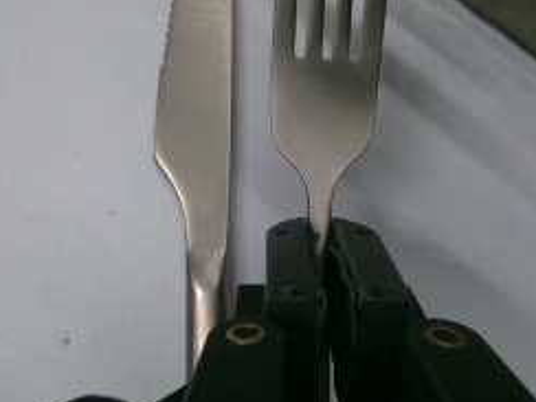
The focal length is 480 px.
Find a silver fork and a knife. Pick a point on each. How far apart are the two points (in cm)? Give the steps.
Silver fork: pixel (324, 86), depth ~ 9.5 cm
Knife: pixel (194, 91), depth ~ 13.1 cm
Difference across the image ~ 3.3 cm
Depth difference = 13.1 - 9.5 = 3.6 cm
Total distance = sqrt(difference across the image**2 + depth difference**2) = sqrt(3.3**2 + 3.6**2) = 4.9 cm
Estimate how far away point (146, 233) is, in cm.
12.9
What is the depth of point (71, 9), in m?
0.14
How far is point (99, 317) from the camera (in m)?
0.13
